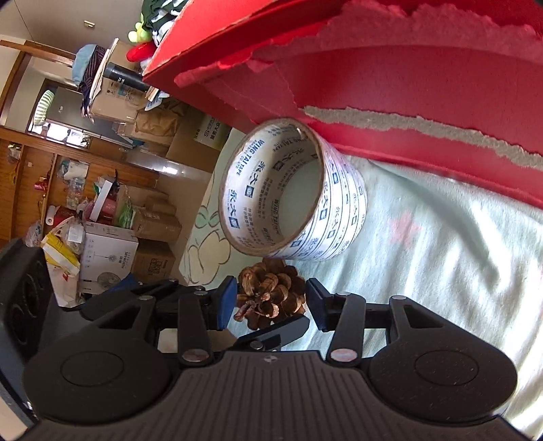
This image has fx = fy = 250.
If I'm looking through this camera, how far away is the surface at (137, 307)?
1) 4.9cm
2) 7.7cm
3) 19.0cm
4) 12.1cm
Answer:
2
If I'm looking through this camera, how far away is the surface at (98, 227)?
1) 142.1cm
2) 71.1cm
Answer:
1
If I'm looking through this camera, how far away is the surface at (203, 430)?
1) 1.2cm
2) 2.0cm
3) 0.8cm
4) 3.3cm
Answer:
4
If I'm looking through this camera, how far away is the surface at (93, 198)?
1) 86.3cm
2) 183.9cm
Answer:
2
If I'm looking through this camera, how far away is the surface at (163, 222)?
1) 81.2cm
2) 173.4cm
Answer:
2
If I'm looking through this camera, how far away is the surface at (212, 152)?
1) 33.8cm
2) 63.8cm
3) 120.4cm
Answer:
3
